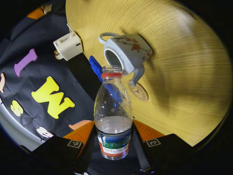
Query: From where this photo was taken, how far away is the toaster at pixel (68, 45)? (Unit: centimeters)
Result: 34.9cm
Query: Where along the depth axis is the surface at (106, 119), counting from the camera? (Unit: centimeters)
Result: 9.7cm
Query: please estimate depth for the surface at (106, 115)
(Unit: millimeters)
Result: 98mm
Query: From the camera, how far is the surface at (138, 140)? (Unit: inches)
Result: 3.1in
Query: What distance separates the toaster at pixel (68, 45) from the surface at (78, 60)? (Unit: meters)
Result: 0.230m
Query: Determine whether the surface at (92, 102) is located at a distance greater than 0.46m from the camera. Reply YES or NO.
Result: YES
